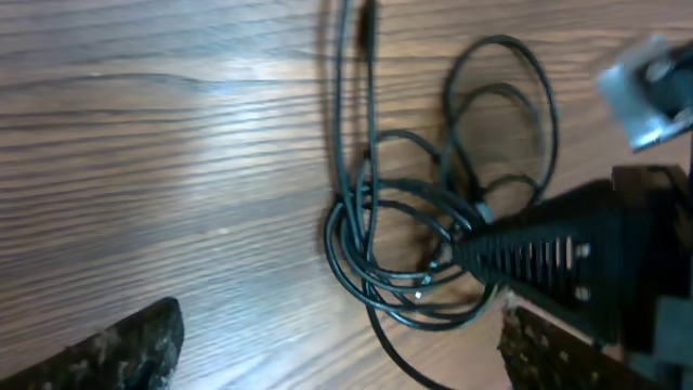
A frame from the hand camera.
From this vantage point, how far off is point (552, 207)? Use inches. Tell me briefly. About 6.7 inches.
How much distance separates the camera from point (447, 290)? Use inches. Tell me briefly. Its depth is about 10.2 inches.
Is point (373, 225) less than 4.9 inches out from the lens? No
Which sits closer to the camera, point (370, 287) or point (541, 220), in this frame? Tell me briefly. Should be point (541, 220).
